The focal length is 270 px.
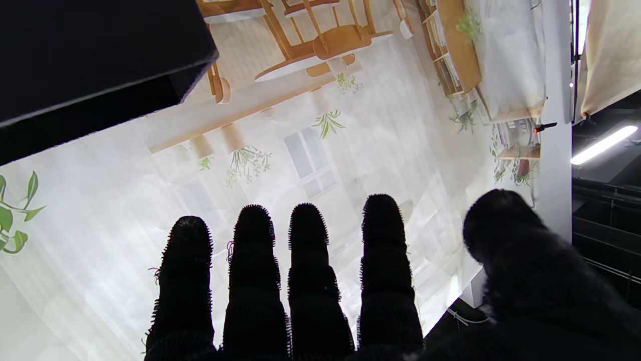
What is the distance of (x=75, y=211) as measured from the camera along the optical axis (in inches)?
16.34

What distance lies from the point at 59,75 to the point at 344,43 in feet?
2.102

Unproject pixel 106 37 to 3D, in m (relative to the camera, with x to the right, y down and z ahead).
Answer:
(-0.063, -0.045, 0.083)

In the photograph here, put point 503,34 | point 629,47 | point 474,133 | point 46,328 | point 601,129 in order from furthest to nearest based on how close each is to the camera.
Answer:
1. point 601,129
2. point 629,47
3. point 503,34
4. point 474,133
5. point 46,328

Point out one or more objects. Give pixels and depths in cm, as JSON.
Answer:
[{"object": "box", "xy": [89, 54], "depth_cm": 8.1}]

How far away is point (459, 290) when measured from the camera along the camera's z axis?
898 mm

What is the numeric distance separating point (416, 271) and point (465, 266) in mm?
246

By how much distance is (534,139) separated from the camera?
3.842 ft

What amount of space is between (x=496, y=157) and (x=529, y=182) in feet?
1.154

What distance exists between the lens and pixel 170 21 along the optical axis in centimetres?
8.9

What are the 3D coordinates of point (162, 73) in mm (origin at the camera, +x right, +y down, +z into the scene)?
(-49, -36, 89)

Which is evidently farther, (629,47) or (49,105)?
(629,47)

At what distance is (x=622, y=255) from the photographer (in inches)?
79.80

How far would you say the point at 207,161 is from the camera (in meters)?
0.495

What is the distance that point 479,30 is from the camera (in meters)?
0.952

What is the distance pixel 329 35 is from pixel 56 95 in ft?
2.040

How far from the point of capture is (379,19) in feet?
2.254

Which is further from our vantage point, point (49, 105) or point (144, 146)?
point (144, 146)
